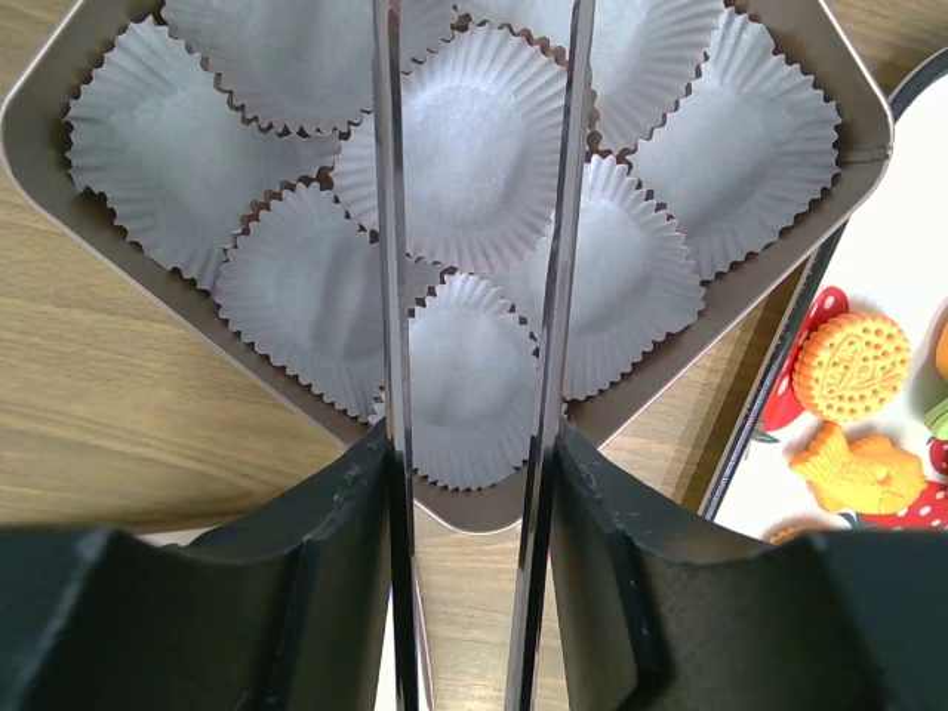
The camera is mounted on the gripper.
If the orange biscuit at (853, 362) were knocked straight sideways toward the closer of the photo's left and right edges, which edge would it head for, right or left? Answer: Right
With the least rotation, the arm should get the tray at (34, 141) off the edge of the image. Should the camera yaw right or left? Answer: Right
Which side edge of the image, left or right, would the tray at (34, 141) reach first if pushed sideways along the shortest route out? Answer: Left
